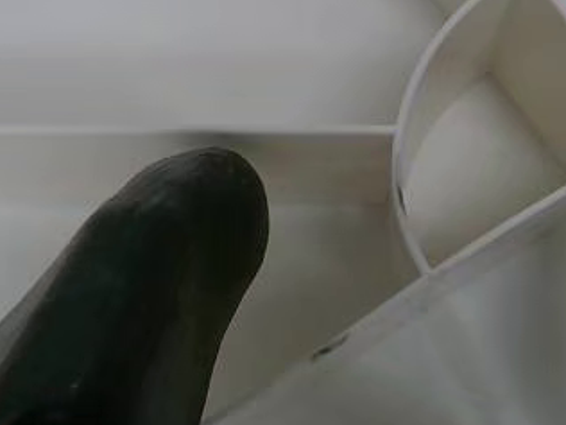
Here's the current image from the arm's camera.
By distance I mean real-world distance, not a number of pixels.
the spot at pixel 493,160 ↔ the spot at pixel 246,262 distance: 4.9 cm.
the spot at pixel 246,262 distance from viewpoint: 9.6 cm.
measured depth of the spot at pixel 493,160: 12.0 cm.
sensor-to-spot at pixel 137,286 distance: 6.7 cm.
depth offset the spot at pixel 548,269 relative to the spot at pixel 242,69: -2.7 cm.
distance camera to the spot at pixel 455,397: 11.1 cm.
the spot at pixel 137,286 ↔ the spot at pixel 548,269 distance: 7.0 cm.
